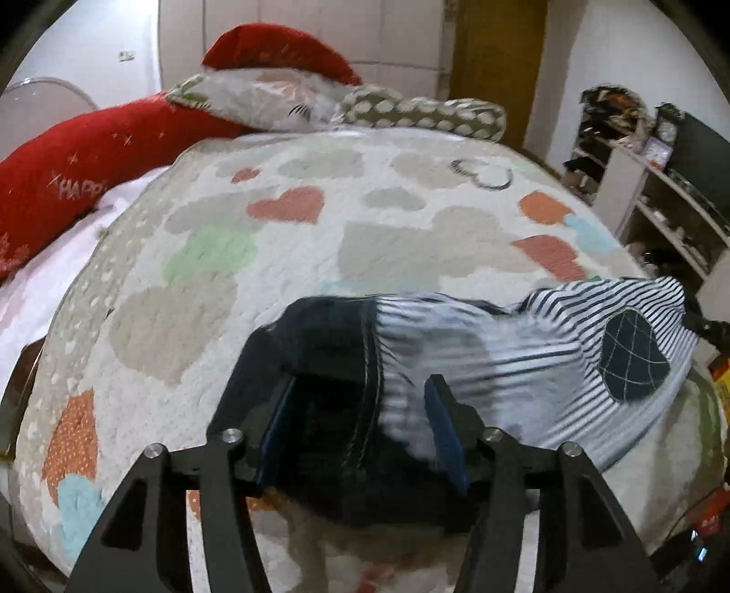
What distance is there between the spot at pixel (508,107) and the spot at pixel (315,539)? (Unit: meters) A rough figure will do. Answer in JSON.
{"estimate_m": 3.31}

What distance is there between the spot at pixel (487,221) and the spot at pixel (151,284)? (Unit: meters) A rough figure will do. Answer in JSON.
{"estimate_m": 0.36}

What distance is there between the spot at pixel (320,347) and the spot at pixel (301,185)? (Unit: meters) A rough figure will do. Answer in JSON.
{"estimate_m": 0.28}

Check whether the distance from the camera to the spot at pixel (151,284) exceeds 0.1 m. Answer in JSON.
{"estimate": true}

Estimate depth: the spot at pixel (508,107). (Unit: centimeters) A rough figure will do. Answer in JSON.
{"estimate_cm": 208}

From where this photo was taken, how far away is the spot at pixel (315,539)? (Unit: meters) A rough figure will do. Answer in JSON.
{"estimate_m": 0.10}

